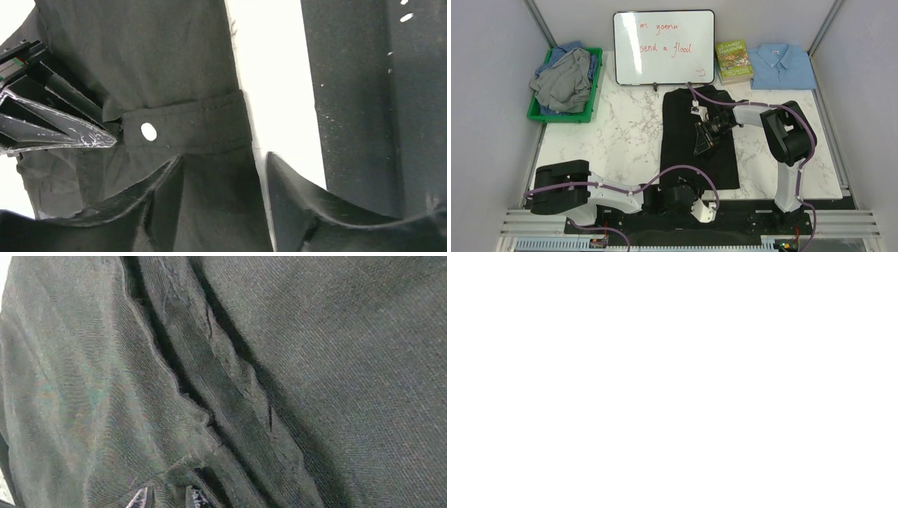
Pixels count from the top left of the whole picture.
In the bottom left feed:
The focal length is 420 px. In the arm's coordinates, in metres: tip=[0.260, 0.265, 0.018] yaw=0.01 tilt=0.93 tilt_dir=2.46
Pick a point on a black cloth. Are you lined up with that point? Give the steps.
Black cloth: at (103, 377)
Spot straight below the gripper: (170, 502)
Offset right in the picture ~ -0.042 m
Offset up in the picture ~ 0.038 m
Picture right, in the arm's axes = (cos(yaw), sin(yaw)) = (cos(0.01), sin(0.01)) = (1.000, 0.010)
Picture up, in the arm's axes = (-sin(yaw), cos(yaw)) = (-0.010, 1.000)
Move = offset right * picture right + offset up * picture up = -0.042 * (1.000, 0.010) + 0.038 * (-0.010, 1.000) = (-0.042, 0.038) m
Target = tip + move = (0.260, 0.265) + (-0.042, 0.038) = (0.218, 0.303) m
Distance to move = sqrt((-0.042)**2 + 0.038**2) = 0.057 m
Lined up (within 0.02 m)? 0.057 >= 0.02, so no
